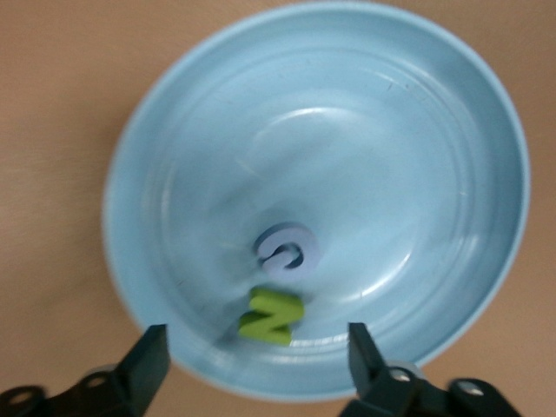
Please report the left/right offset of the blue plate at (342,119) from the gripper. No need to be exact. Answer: 4 cm to the right
